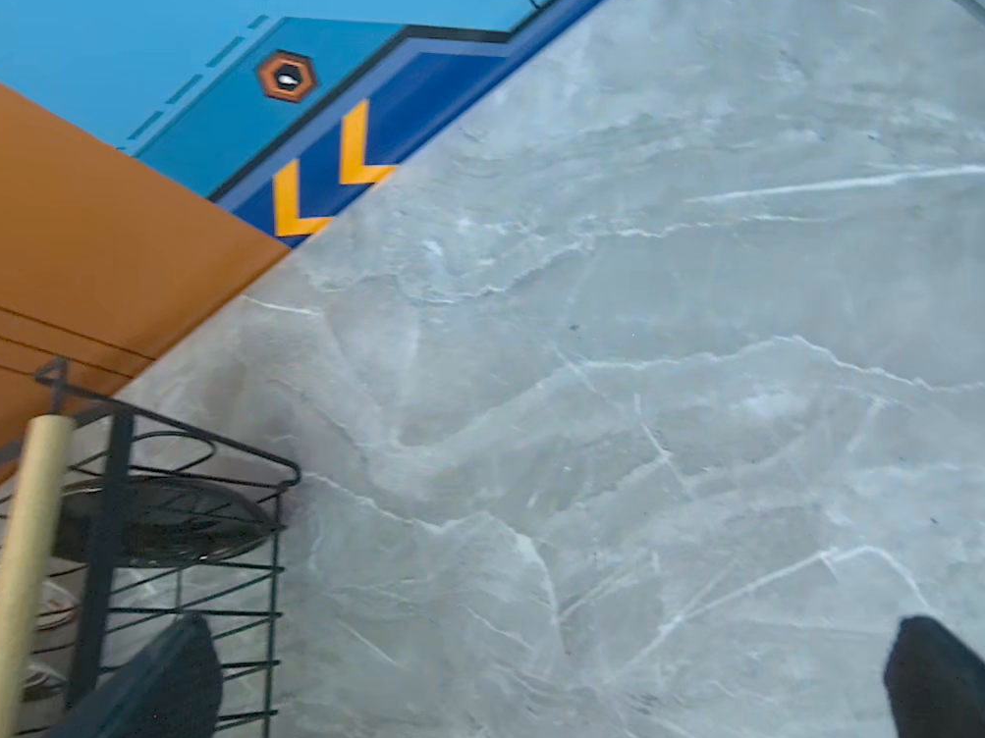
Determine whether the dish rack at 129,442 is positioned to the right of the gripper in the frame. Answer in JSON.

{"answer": false}

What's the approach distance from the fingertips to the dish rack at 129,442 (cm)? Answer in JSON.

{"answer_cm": 24.2}

